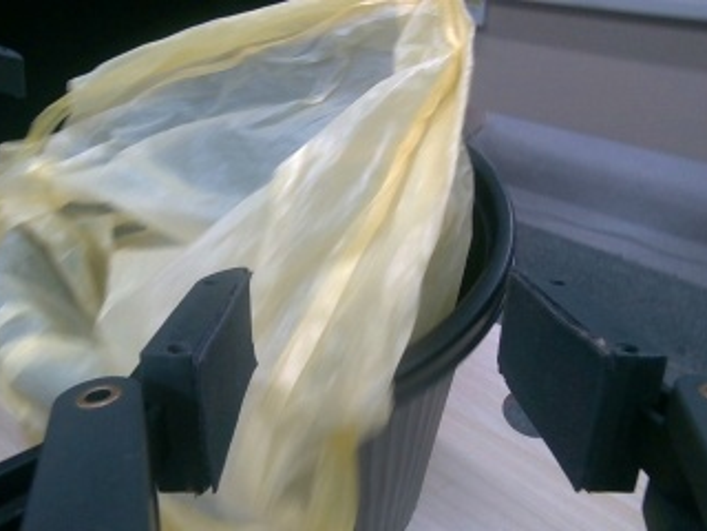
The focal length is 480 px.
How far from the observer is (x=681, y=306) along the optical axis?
1.395m

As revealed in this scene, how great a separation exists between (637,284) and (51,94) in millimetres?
1726

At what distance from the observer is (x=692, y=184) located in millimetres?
1861

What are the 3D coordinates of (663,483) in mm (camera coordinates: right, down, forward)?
(43, 30, 68)

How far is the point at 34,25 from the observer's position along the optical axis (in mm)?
1113

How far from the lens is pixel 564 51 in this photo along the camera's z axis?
140.5 centimetres

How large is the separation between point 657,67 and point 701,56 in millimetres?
93

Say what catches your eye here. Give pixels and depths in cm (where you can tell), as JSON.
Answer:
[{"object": "bin", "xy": [451, 321], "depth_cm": 18.0}, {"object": "bag", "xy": [286, 222]}]

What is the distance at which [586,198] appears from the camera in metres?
1.811

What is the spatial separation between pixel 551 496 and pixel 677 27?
1.310 m

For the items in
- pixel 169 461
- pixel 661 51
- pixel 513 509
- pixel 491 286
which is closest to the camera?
pixel 169 461

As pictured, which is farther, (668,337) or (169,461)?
(668,337)

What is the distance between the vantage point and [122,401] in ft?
0.208

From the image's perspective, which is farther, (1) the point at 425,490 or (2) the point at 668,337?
(2) the point at 668,337

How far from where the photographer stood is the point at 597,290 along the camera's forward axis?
1.451m

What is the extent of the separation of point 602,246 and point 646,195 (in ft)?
1.284

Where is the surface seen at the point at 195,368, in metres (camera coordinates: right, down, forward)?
(-0.023, 0.015, 0.067)

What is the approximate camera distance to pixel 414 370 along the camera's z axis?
0.171 meters
